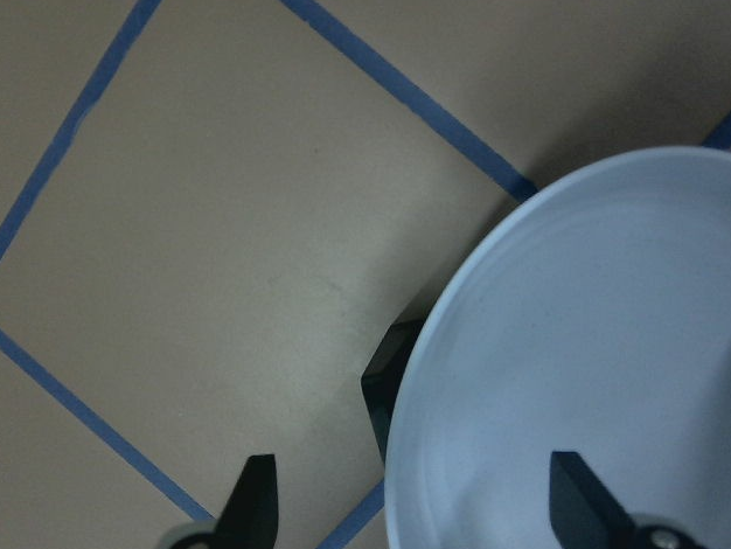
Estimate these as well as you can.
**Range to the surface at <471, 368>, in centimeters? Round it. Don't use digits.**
Twenty-one centimetres

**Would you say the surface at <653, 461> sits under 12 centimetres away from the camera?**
Nope

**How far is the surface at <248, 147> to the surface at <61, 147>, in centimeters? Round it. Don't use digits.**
Ten centimetres

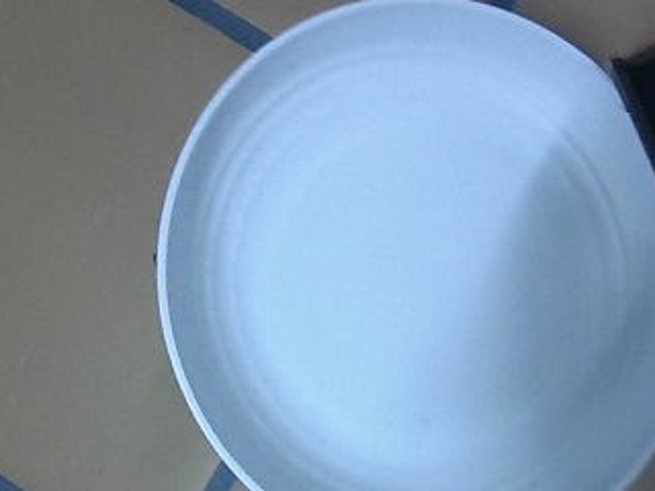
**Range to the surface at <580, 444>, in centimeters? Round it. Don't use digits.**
Thirty-four centimetres

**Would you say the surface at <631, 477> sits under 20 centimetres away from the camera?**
Nope

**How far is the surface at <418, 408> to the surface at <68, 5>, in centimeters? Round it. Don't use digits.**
Twenty-three centimetres

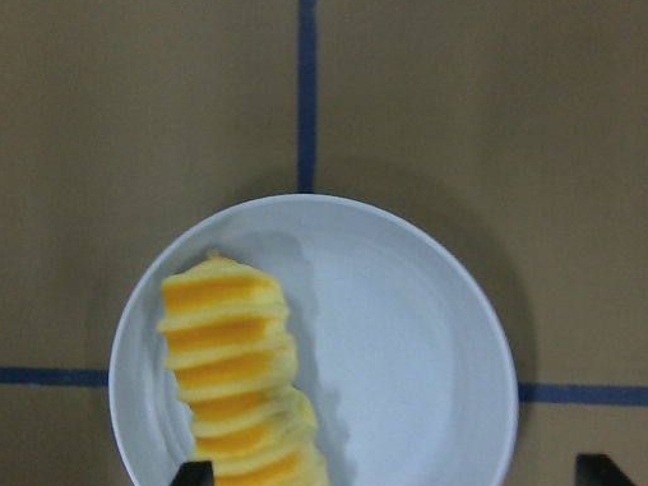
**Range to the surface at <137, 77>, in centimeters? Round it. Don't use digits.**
Thirty-two centimetres

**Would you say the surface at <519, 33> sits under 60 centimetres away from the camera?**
Yep

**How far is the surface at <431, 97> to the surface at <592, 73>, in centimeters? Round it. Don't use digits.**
Seven centimetres

